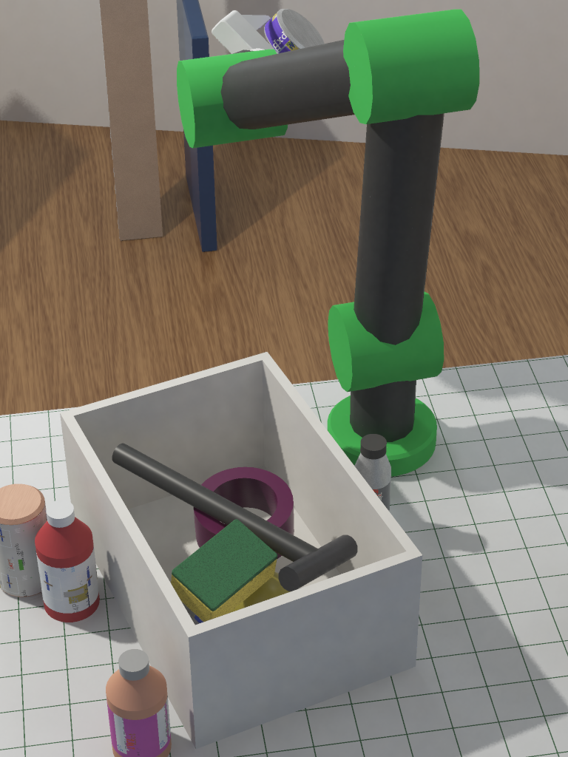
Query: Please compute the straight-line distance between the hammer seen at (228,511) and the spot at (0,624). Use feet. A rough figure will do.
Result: About 1ft.
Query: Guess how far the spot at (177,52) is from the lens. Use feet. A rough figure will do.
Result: About 15ft.
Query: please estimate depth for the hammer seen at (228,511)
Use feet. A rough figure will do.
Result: About 6ft.
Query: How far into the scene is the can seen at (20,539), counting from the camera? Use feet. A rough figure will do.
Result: About 6ft.
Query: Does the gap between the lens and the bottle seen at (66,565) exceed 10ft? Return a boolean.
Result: False
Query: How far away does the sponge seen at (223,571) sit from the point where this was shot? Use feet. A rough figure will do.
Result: About 6ft.
